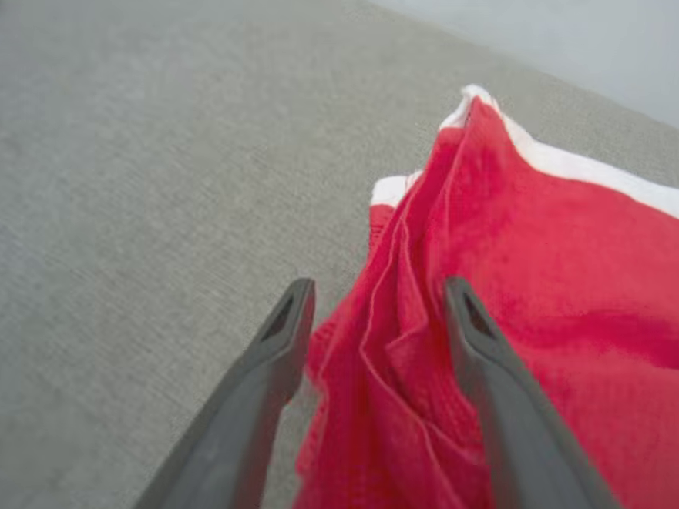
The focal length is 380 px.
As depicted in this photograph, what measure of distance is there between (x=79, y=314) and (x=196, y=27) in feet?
0.663

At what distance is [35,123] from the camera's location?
21.9cm

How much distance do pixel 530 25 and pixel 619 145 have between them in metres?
0.255

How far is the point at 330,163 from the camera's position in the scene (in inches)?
7.74

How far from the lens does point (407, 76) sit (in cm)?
23.9

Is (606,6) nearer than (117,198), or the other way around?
(117,198)

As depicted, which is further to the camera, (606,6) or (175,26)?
(606,6)

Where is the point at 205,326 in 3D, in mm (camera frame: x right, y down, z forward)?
(-54, 30, 157)

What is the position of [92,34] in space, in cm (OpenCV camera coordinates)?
(-15.8, -14.1, 26.2)

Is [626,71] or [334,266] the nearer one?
[334,266]

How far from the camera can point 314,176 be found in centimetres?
19.2

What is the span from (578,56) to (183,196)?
0.425m

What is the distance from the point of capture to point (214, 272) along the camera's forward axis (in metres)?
0.168

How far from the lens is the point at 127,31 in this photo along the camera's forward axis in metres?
0.262

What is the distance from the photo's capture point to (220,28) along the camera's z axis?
0.868 ft

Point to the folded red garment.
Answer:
(591, 280)

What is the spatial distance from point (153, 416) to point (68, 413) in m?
0.033

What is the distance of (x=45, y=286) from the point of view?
17.0 centimetres
